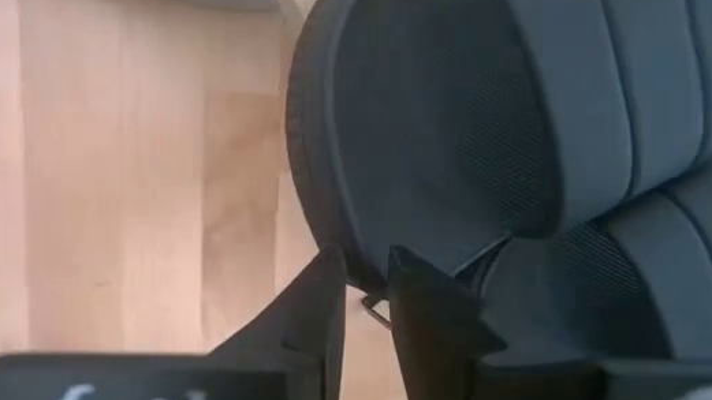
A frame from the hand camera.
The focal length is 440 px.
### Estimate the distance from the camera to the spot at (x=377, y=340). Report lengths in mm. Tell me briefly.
About 336 mm from the camera.

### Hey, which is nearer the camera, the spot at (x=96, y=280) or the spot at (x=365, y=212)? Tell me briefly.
The spot at (x=365, y=212) is closer to the camera.

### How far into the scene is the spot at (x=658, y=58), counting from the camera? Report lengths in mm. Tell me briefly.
Looks like 129 mm.

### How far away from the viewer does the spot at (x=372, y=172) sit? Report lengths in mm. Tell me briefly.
It's roughly 121 mm from the lens.

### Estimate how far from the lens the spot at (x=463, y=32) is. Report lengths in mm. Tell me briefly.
It's about 124 mm away.

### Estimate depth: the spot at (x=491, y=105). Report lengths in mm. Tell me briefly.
Maybe 129 mm.

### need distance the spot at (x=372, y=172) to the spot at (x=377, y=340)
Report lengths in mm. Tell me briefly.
They're about 243 mm apart.

